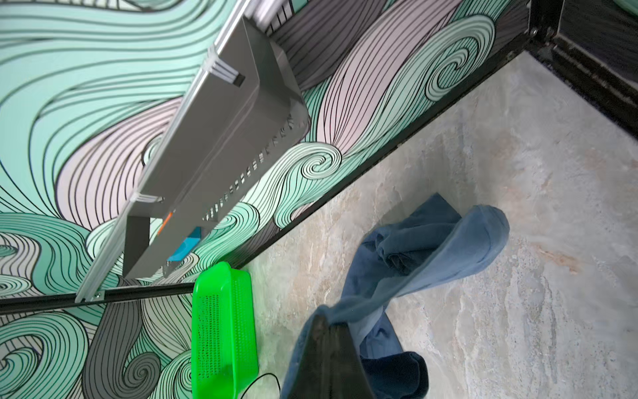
Q1. Estimate the distance between the camera and the surface at column 304, row 317.
A. 1.142 m B. 0.595 m
A1. B

Q2. Along the viewing direction, how far away is the green perforated basket seen at column 224, row 277?
A. 0.450 m B. 0.745 m C. 1.234 m D. 2.044 m
A2. B

Q3. Which is closer: the surface at column 168, row 317, the surface at column 479, row 334?
A. the surface at column 168, row 317 B. the surface at column 479, row 334
A3. B

Q4. Quick one: how much further out is the surface at column 270, row 245 than the surface at column 97, row 75?
A. 0.211 m B. 1.008 m C. 0.097 m D. 0.461 m
A4. D

